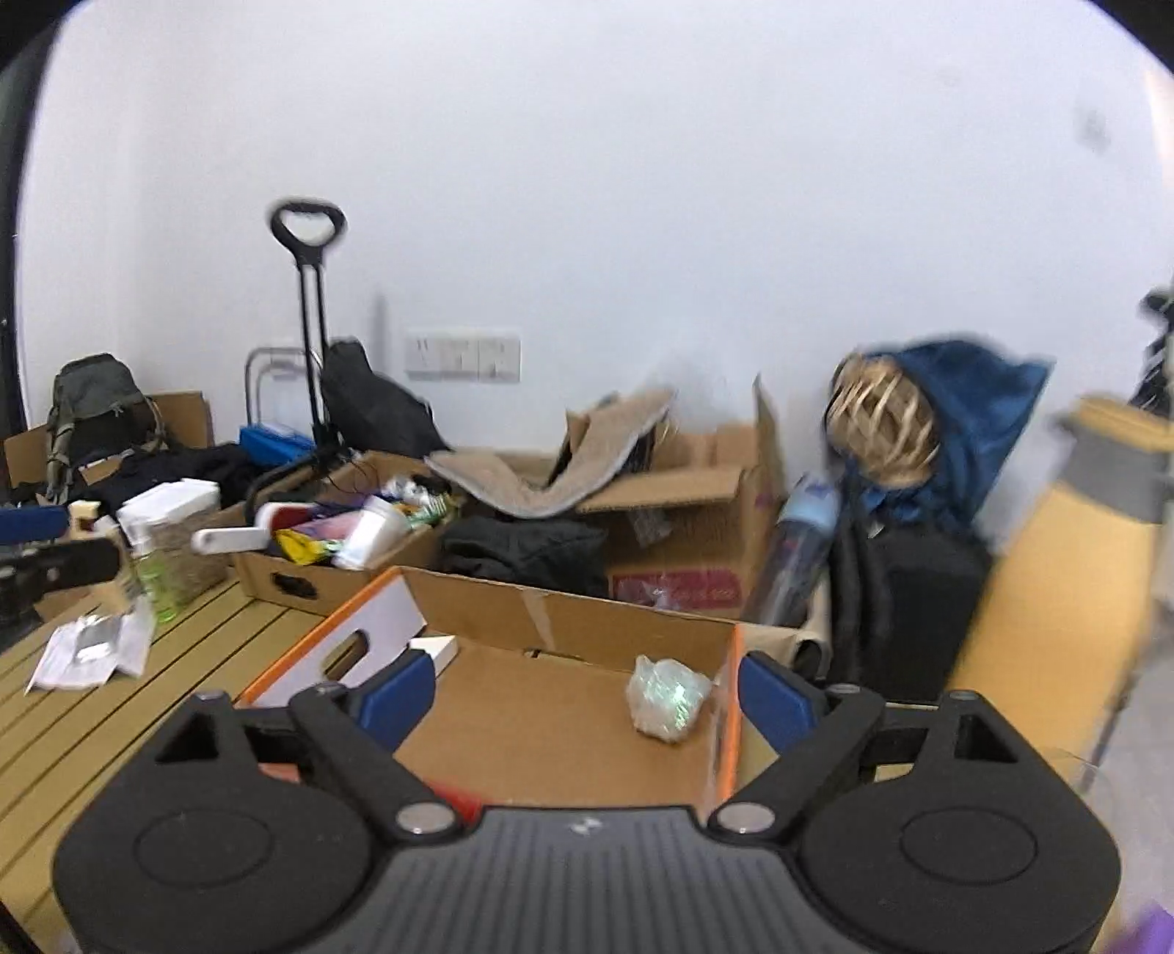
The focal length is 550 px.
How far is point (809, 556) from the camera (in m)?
0.567
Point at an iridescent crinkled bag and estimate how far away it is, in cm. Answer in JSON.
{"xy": [668, 698], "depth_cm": 38.0}
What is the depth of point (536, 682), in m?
0.461
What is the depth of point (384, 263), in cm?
98.0
